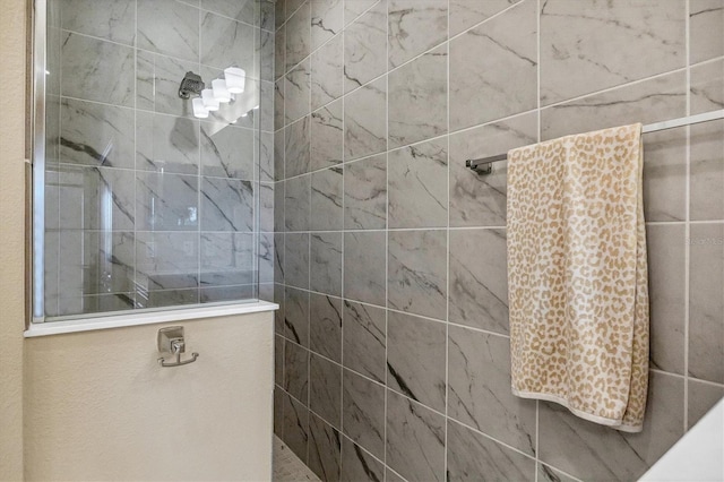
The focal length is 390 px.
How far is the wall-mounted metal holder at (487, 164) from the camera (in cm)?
116.1
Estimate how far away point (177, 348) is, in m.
1.276
